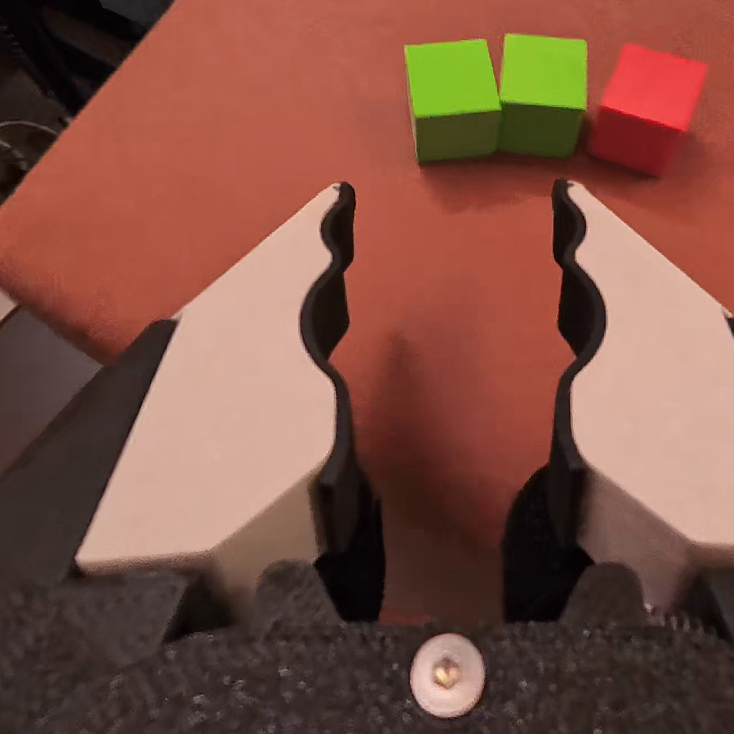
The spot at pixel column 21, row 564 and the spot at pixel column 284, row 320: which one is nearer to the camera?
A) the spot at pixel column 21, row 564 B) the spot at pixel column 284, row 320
A
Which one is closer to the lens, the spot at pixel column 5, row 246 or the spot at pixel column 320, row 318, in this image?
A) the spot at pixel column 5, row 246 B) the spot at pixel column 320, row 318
B
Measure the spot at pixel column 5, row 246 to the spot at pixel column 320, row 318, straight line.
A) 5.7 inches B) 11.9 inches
A
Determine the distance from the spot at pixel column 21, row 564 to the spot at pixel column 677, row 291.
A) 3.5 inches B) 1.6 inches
A
